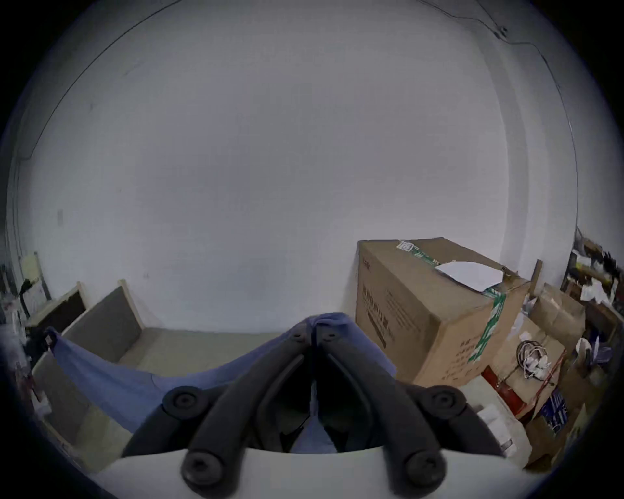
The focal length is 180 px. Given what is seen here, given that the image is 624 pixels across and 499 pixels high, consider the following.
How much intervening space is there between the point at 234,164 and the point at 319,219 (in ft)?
1.533

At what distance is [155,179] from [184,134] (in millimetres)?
281

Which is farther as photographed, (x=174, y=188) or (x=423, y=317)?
(x=174, y=188)

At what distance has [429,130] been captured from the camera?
702 millimetres

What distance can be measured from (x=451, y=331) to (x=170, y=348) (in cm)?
131.5

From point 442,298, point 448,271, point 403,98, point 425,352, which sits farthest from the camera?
point 403,98

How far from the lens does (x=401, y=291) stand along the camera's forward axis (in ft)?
1.627

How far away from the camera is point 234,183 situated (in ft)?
2.464

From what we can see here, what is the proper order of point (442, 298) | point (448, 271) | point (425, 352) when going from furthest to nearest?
point (448, 271)
point (442, 298)
point (425, 352)

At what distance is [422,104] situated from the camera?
655mm

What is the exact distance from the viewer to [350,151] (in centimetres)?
74.4

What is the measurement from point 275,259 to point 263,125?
631 mm

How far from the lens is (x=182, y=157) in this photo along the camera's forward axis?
676mm

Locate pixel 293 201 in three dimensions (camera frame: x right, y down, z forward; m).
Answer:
(-0.083, -0.215, 0.803)

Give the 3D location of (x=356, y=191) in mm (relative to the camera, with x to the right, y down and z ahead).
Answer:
(205, -268, 802)

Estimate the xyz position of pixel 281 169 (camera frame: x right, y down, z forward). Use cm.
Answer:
(-13.4, -35.0, 75.4)

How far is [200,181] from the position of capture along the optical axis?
72.7 centimetres

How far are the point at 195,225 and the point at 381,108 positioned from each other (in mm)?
1065

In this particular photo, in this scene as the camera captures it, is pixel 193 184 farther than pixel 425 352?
Yes

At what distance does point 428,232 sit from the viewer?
87.4 centimetres

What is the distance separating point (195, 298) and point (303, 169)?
2.951 feet

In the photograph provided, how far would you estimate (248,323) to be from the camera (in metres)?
0.971

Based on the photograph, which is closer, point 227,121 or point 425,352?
point 425,352
